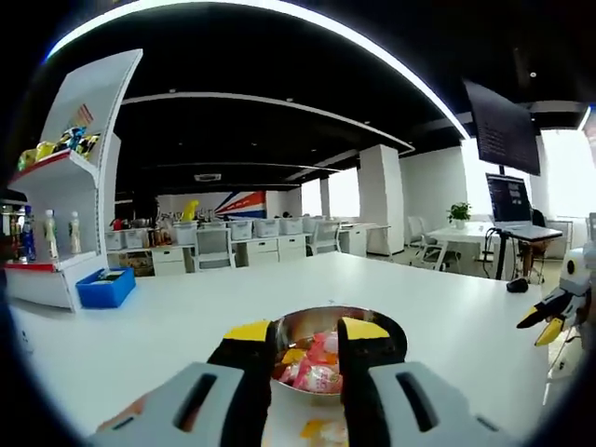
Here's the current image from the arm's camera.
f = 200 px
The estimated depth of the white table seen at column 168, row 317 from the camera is 0.40 metres.
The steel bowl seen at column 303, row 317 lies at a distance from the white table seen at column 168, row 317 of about 0.40 metres.
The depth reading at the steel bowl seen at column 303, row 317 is 0.31 metres.
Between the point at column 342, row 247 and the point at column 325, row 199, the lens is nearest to the point at column 342, row 247.
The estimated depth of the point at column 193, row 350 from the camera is 0.29 metres.
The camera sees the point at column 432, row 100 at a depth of 1.87 metres.
